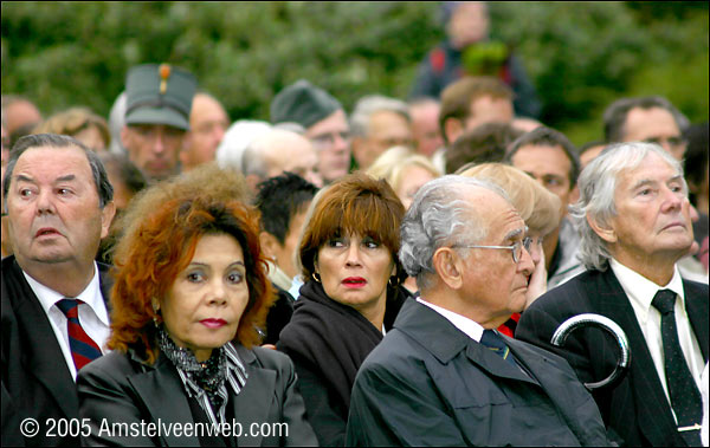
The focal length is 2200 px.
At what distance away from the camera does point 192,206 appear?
8.97m

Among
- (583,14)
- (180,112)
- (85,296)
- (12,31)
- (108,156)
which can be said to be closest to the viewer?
(85,296)

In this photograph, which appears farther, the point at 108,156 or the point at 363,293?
the point at 108,156

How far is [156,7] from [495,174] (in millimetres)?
11819

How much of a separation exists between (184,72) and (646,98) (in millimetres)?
3735

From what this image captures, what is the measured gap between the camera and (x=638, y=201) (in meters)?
11.2

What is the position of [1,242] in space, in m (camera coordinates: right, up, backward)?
(-2.03, -0.11, -12.63)

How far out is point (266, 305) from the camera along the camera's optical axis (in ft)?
30.6

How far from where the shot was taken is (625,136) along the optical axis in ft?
57.1

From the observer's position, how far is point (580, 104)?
28281 mm

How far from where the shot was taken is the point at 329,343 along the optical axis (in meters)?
9.97

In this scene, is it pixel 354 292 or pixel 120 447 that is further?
pixel 354 292

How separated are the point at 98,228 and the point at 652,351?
2.74 meters

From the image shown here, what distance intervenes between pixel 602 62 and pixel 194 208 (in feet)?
64.4

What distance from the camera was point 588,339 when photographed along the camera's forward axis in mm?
10500

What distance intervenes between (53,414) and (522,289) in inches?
81.1

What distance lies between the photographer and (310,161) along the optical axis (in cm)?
1539

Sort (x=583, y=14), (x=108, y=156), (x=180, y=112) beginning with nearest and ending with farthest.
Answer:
(x=108, y=156) → (x=180, y=112) → (x=583, y=14)

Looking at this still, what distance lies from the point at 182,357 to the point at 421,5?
684 inches

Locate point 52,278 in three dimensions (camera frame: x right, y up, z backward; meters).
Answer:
(-1.37, -0.25, -9.95)

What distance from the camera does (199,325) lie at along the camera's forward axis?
8.69 meters

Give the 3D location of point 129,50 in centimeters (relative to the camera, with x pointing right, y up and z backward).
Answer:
(-229, 177, -2237)

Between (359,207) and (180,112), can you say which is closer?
(359,207)
